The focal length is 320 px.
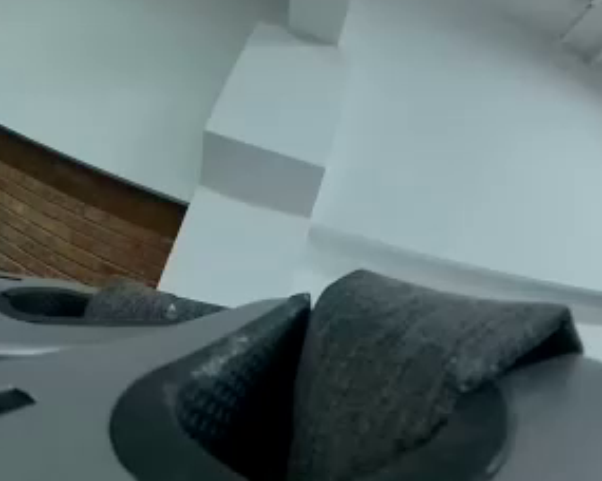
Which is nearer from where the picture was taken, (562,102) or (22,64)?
(22,64)

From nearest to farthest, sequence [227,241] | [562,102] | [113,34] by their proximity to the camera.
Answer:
1. [227,241]
2. [113,34]
3. [562,102]

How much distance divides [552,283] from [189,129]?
169.6 centimetres

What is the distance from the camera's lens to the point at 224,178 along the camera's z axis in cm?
108.4

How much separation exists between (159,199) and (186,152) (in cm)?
23.8

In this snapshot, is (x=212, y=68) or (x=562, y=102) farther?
(x=562, y=102)

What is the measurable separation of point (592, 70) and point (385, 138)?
5.826 feet

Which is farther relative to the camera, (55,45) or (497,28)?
(497,28)

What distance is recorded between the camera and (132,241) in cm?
125.3

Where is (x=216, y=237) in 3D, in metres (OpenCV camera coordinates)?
(-0.287, -0.004, 1.097)

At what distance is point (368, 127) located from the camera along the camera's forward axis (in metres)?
1.233

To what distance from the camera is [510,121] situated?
4.335 feet

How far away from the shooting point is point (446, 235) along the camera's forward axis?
1.202 meters

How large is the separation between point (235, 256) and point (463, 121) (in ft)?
3.752

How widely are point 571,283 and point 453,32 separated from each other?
141.5 cm

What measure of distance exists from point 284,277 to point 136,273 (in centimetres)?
61.0

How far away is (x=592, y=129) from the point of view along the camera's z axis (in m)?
1.387

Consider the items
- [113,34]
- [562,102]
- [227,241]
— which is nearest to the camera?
[227,241]

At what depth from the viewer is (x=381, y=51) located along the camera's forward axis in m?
1.300

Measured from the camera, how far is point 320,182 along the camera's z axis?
103.6cm

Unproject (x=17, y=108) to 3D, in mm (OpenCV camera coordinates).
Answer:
(-1348, -511, 1136)

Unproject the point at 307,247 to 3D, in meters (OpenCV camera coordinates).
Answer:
(0.025, 0.030, 1.289)

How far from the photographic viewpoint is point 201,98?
1.226 meters
